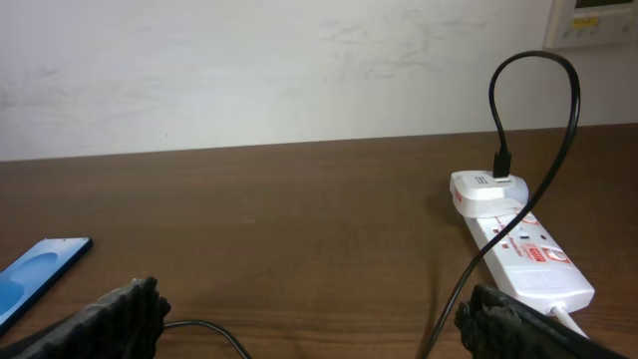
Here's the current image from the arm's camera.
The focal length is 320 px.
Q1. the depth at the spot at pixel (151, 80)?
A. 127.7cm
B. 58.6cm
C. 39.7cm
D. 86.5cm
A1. B.

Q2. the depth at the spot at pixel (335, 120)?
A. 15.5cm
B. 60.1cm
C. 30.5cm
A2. B.

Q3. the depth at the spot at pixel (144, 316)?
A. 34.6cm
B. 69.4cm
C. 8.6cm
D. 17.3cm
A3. C.

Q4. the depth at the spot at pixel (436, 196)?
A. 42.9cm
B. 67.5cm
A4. A.

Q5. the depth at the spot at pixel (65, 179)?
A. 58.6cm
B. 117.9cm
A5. A.

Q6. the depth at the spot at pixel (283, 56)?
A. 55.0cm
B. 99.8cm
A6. A.

